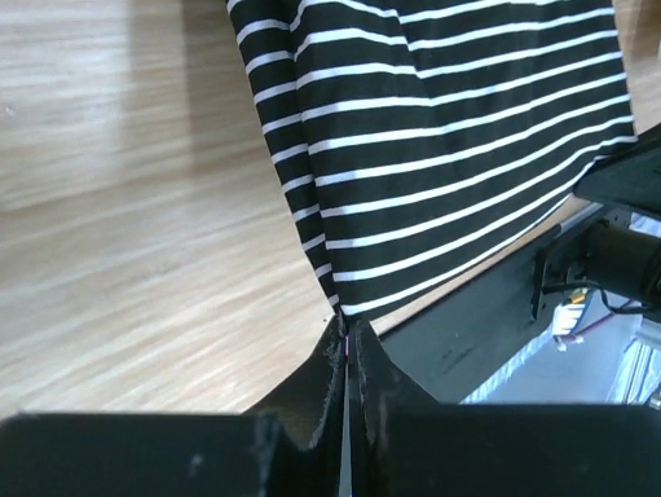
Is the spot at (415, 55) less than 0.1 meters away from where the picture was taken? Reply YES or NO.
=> NO
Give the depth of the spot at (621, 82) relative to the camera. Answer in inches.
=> 9.0 inches
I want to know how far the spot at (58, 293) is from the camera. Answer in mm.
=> 171 millimeters
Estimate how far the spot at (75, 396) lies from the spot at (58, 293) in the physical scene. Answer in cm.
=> 4.1 centimeters
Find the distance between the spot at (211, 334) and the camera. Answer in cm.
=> 21.8 centimeters
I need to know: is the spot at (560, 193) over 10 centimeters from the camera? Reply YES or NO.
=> YES
